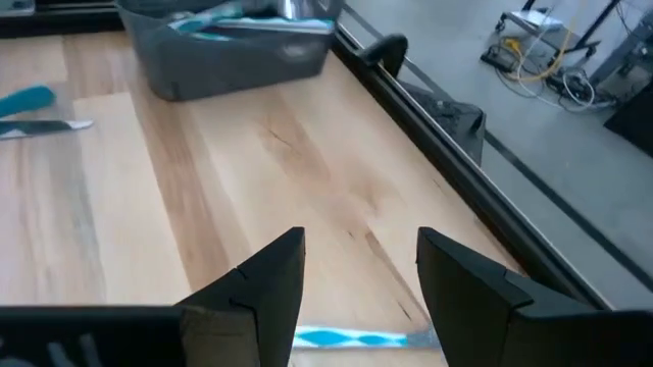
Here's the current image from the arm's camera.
the teal handle near (35, 97) relative to gripper ... Left 247 mm, up 29 mm, forward 171 mm
